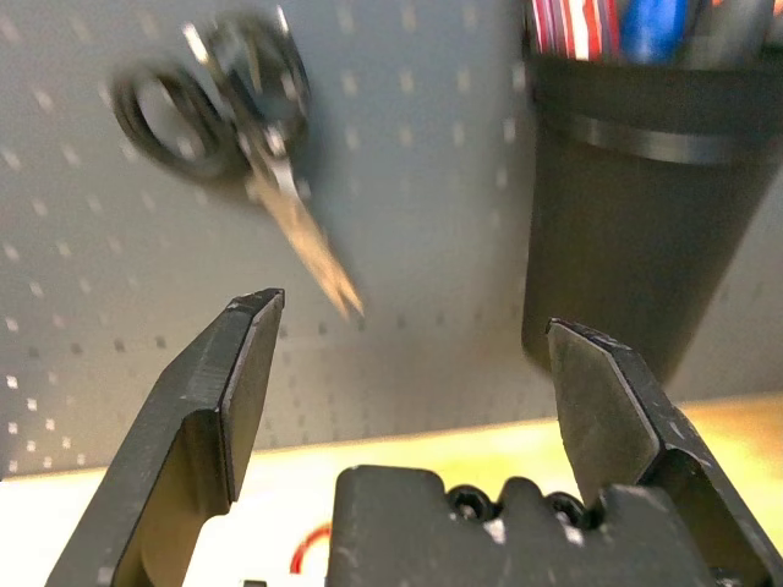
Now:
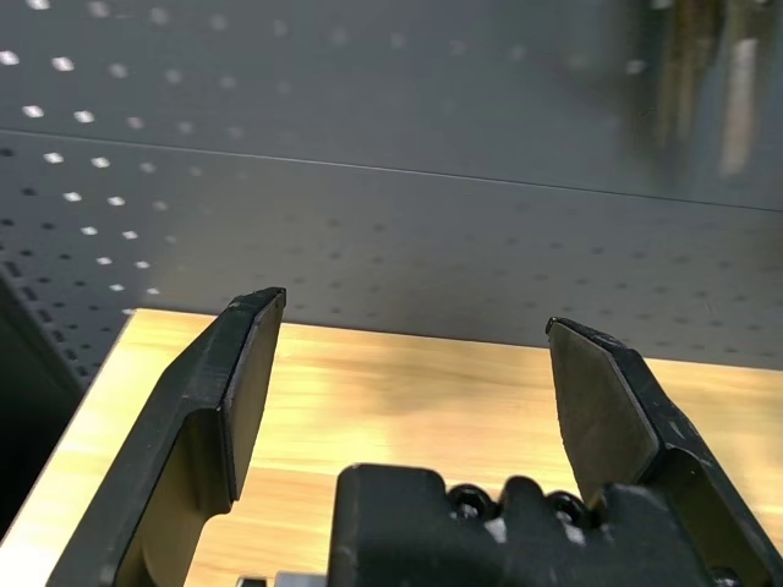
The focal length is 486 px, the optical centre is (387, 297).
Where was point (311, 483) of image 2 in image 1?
out of view
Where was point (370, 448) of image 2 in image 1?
[228, 571]
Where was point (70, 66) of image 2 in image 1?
out of view
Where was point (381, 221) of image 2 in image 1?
hidden
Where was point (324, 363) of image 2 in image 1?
hidden
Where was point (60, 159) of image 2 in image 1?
out of view
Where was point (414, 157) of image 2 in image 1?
hidden
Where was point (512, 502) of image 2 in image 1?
on the gripper
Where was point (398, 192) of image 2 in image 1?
hidden
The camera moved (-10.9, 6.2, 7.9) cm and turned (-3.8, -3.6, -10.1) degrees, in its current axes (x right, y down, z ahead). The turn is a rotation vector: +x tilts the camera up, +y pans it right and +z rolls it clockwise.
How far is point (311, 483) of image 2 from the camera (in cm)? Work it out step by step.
In image 1: out of view, so can't triangulate
Estimated depth ≈ 26.0 cm
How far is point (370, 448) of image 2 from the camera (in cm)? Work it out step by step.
In image 1: (228, 571)
Lens distortion: small
Without the rotation = (228, 571) rotated by (3.8, 3.6, 10.1) degrees = (225, 498)
Disparity in x = 225 − 370 = -145 px
Pixels from centre = 225 − 387 = -162 px
Depth = (focal length × move right − pixels from centre × move ahead) / disparity = (486 × (-10.9) − (-162) × 7.9) / (-145) = (-5297.4 − (-1279.8)) / (-145) = -4017.6 / (-145) = 27.7 cm
